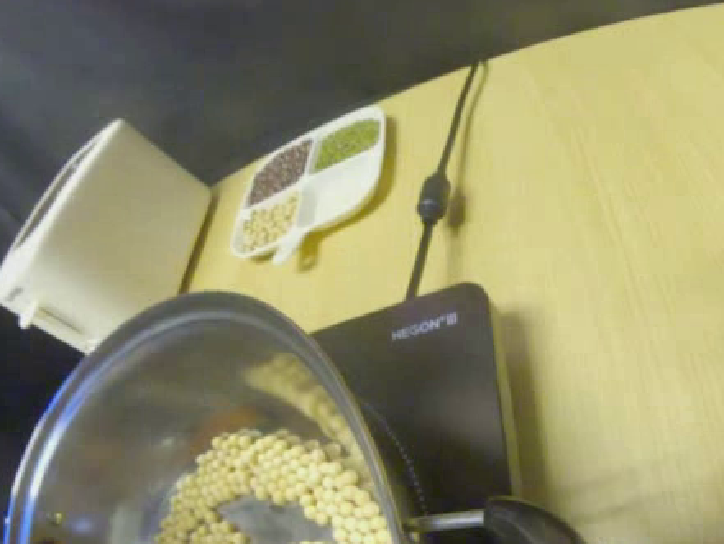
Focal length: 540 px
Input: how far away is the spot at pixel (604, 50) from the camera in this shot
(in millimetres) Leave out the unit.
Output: 393
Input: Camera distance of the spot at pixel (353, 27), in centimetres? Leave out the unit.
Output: 48.6
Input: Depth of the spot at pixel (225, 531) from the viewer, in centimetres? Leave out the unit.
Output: 24.4
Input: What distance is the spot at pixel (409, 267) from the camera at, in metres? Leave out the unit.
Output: 0.334
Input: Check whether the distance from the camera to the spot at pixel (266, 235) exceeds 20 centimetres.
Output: Yep.
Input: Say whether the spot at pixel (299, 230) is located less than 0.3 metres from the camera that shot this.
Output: Nope.
